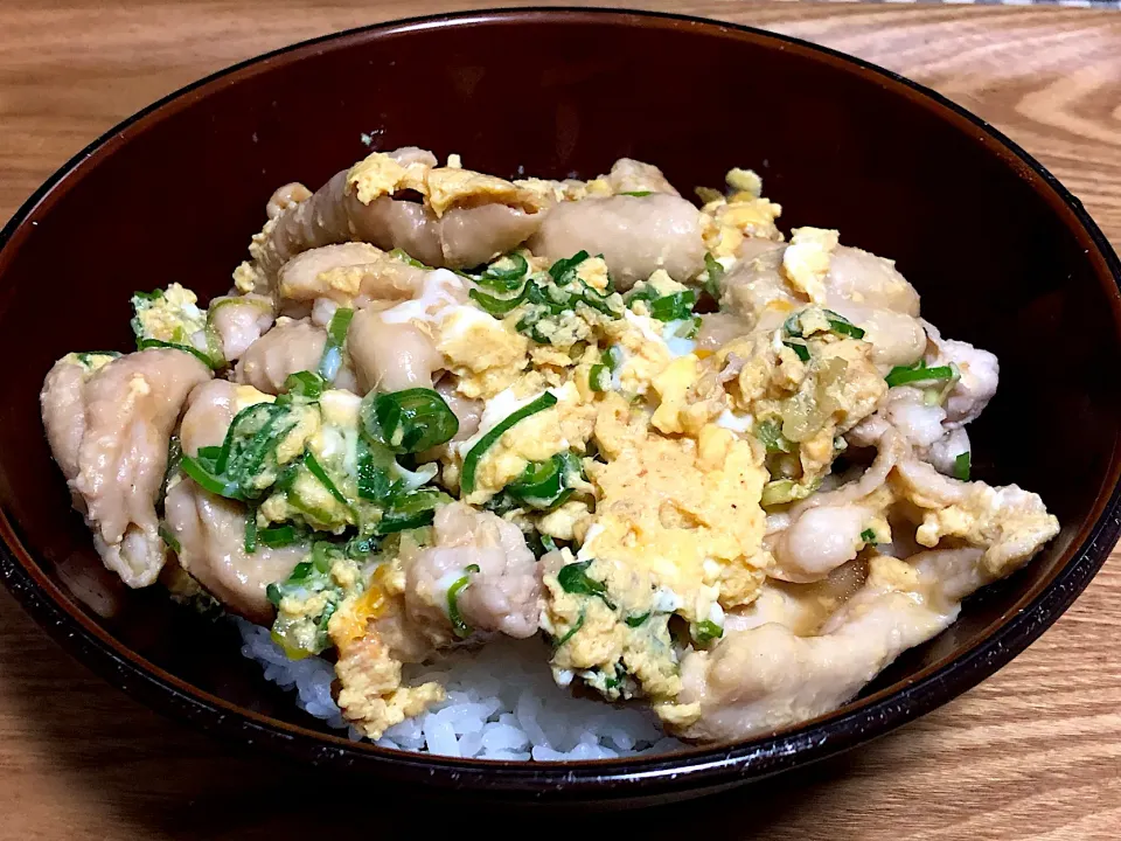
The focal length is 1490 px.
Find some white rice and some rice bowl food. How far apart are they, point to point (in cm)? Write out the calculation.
White rice: at (480, 707), depth ≈ 21.5 cm
Rice bowl food: at (547, 463), depth ≈ 20.4 cm
Offset across the image ≈ 3.7 cm
Depth offset = 21.5 − 20.4 = 1.1 cm
Distance = √(offset across the image² + depth offset²) = √(3.7² + 1.1²) = 3.9 cm
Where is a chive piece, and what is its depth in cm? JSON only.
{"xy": [496, 435], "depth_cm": 20.4}
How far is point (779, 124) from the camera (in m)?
0.260
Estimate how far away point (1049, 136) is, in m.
0.297
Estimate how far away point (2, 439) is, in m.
0.210
